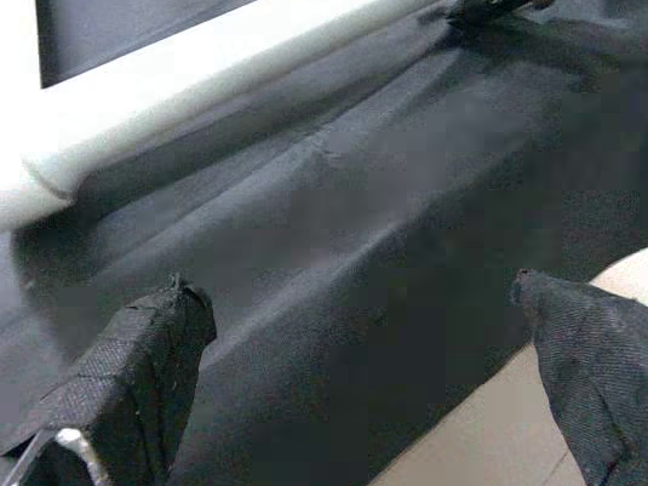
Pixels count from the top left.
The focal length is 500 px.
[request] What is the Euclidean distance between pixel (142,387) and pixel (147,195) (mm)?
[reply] Roughly 181 millimetres in a straight line.
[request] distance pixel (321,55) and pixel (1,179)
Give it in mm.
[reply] It's about 154 millimetres.
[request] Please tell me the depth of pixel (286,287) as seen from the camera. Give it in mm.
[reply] Looks like 190 millimetres.
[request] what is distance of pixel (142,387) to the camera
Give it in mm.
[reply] Estimated at 70 millimetres.
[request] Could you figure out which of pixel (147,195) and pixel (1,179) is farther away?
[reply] My answer is pixel (147,195).
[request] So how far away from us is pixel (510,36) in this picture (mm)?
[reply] Depth: 271 millimetres.
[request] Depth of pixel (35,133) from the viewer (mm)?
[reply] That's 204 millimetres.
